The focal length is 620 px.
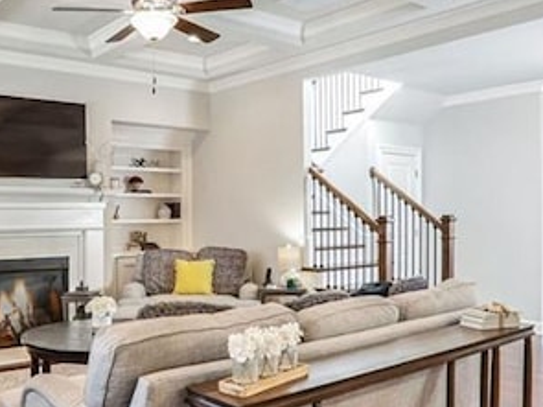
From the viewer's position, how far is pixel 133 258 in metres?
6.99

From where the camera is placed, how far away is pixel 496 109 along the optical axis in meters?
7.94

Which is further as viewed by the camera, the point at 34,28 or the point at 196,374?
the point at 34,28

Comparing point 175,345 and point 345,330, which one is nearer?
point 175,345

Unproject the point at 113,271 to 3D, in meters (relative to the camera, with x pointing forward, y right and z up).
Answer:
(6.82, -1.80, -0.77)

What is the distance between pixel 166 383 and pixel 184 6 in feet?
8.24

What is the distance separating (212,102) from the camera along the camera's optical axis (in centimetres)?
742

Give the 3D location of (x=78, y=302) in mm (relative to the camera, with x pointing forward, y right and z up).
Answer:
(5425, -1760, -908)

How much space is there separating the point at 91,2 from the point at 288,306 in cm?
299

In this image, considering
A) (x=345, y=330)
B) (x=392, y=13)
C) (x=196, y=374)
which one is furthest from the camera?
(x=392, y=13)

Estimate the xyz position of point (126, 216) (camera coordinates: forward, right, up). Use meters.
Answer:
(7.14, -1.72, -0.15)

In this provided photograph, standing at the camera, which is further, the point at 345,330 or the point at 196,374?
the point at 345,330

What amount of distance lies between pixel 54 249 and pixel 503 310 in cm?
429

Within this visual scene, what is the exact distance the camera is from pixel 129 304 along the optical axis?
578 centimetres

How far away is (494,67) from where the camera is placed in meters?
6.80

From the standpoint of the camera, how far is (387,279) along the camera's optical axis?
20.8ft

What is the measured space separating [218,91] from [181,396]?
5.60 metres

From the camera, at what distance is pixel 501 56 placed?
20.7ft

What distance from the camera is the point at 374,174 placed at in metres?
7.64

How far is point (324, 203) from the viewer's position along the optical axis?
6.79 m

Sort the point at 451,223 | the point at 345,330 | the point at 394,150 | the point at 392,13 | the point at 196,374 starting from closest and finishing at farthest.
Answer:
1. the point at 196,374
2. the point at 345,330
3. the point at 392,13
4. the point at 451,223
5. the point at 394,150

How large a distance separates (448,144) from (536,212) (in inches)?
55.3

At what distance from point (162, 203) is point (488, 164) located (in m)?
3.93
